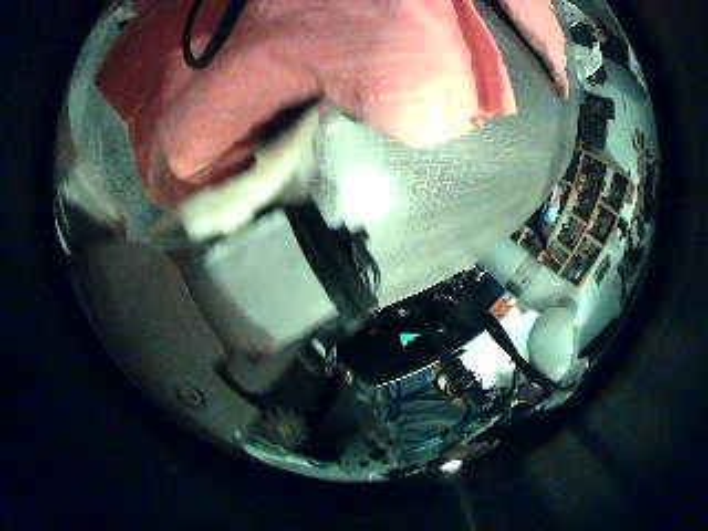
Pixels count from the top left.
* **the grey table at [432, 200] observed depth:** 0.10 m
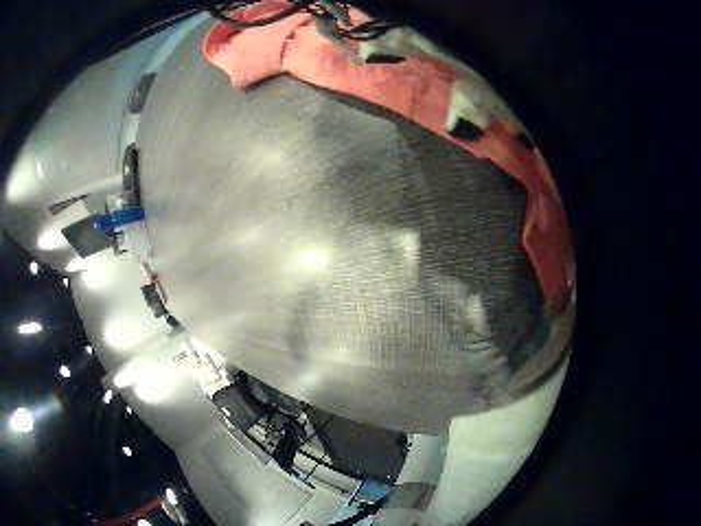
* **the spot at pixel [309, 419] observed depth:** 1.94 m
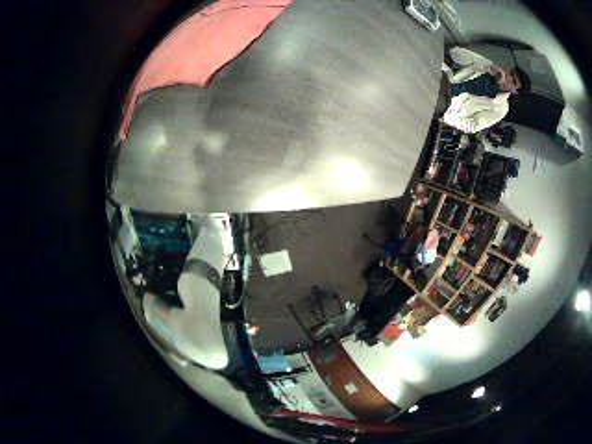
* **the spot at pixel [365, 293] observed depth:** 2.22 m
